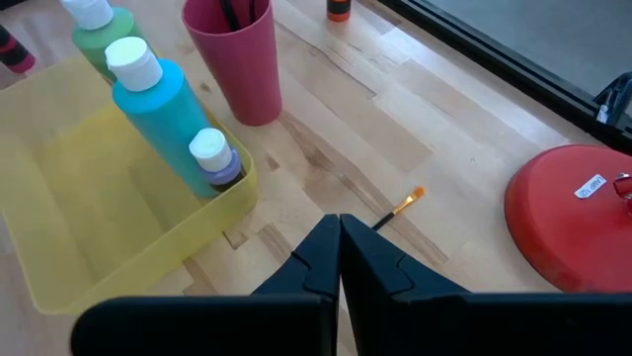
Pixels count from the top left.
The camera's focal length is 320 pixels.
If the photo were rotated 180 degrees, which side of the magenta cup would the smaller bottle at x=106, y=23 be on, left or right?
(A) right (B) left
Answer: A
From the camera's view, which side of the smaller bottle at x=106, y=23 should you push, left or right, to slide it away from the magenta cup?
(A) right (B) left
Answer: A
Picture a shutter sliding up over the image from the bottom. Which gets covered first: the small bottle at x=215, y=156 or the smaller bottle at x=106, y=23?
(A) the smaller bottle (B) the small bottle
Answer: B
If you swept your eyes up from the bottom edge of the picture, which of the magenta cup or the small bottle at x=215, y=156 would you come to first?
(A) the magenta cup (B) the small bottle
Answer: B
